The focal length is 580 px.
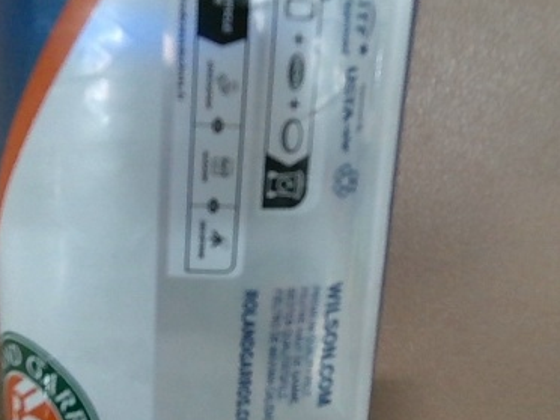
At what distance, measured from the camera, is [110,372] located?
0.079m

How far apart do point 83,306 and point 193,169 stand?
0.025 m

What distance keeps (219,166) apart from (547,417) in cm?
13.6

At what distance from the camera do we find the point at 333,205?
0.272 feet

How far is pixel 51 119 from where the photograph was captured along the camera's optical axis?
0.074m

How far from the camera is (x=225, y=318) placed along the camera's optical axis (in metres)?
0.079

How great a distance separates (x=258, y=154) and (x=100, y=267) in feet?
0.085

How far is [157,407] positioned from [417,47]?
0.338ft

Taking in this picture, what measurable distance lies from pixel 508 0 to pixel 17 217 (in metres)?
0.119

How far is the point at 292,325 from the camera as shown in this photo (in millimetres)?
83

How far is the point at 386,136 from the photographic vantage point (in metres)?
0.087

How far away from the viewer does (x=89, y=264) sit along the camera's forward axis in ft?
0.252

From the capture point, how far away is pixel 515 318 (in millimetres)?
157

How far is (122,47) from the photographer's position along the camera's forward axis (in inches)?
2.79

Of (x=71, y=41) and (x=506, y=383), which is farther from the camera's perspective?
(x=506, y=383)

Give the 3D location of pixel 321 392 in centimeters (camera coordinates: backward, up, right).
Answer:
(-8.9, -2.8, 0.6)

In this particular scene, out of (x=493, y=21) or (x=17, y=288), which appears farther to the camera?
(x=493, y=21)

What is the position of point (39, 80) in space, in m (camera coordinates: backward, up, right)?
(-0.074, 0.017, -0.031)

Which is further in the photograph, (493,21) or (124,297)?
(493,21)

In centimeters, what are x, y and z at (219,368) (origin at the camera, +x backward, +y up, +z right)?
(-8.0, -2.2, -0.9)
